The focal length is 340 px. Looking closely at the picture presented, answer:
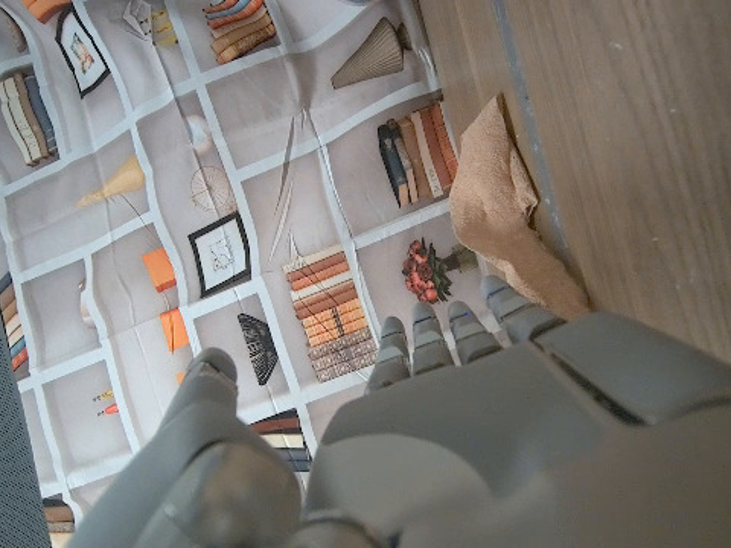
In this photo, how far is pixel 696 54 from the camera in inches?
4.51

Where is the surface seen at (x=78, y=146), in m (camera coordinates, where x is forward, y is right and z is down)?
(0.626, -0.510, -0.207)

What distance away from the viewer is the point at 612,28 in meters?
0.149

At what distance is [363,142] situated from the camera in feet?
1.759

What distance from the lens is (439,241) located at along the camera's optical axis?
522mm

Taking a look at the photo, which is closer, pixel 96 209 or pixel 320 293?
pixel 320 293

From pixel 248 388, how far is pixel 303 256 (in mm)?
219

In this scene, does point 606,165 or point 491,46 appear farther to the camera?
point 491,46

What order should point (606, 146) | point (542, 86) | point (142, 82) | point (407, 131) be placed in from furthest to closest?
point (142, 82) → point (407, 131) → point (542, 86) → point (606, 146)

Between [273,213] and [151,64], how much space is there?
11.66 inches

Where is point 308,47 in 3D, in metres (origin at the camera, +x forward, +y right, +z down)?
(0.568, -0.093, -0.340)

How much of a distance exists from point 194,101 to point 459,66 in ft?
1.380

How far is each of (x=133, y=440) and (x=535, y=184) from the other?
2.290ft

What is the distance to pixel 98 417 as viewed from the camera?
596mm

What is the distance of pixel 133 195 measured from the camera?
1.937ft

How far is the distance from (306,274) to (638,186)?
45.0 cm

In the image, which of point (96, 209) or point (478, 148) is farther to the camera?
point (96, 209)

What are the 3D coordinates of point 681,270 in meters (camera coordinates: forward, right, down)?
(0.143, 0.138, -0.001)

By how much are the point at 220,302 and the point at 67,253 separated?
0.984 feet

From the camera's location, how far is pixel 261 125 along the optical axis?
22.08 inches

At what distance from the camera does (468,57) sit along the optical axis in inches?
13.95

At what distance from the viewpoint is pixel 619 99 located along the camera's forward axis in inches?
6.14

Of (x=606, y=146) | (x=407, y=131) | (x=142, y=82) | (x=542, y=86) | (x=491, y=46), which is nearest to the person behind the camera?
(x=606, y=146)
